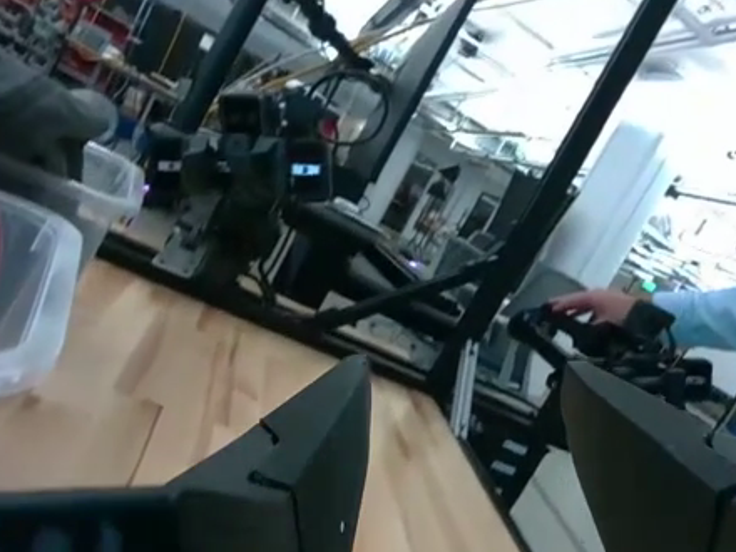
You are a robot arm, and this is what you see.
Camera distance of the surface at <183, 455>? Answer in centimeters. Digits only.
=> 45
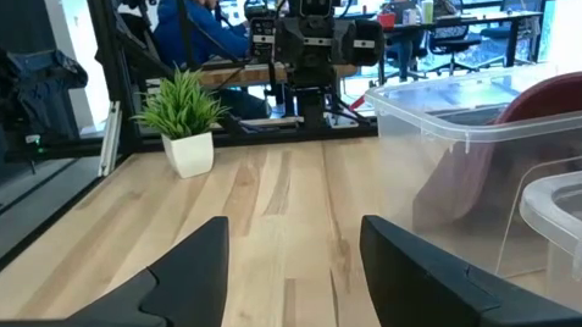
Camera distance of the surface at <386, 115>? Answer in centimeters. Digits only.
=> 40
